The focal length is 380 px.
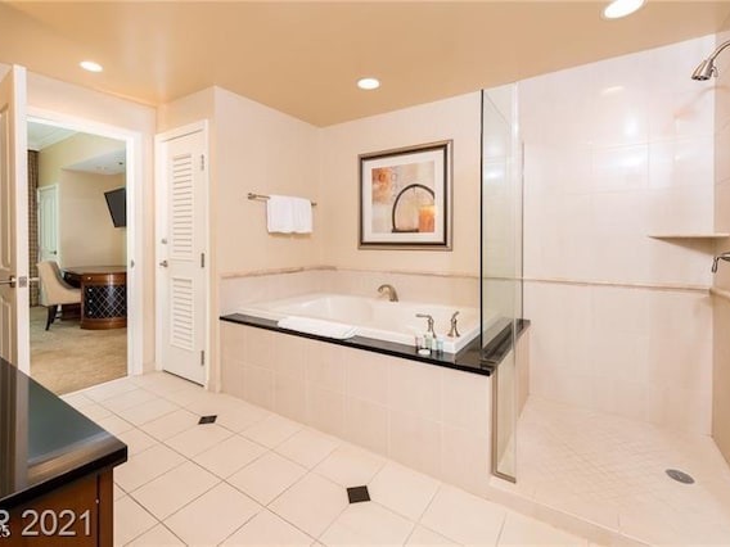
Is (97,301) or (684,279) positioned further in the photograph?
(97,301)

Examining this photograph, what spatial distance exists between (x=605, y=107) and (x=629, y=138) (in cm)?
24

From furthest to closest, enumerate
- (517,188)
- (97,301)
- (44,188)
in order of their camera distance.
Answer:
(44,188)
(97,301)
(517,188)

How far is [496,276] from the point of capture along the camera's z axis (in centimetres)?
191

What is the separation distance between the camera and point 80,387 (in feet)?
9.16

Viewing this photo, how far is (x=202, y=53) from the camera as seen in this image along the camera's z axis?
86.2 inches

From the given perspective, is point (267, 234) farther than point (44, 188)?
No

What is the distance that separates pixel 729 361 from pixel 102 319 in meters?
5.86

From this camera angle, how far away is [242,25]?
1925mm

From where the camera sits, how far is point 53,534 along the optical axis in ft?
1.77

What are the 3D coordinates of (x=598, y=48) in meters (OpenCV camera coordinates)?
(1.31, -1.27, 2.18)

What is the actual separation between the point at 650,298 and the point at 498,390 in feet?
4.05

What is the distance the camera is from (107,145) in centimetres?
454

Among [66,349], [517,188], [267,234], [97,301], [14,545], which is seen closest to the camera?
[14,545]

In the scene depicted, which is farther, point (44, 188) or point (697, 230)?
point (44, 188)

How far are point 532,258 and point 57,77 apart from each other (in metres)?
3.49

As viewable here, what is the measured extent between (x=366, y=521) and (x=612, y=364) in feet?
5.96

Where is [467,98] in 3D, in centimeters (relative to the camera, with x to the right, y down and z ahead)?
(75, -129, 281)

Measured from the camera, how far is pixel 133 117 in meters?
2.90

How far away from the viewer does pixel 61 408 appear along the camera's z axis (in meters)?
0.70

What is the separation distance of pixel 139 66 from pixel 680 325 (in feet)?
11.8

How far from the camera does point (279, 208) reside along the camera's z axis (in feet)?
10.00

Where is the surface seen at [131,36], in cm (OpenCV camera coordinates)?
(-128, -130, 202)
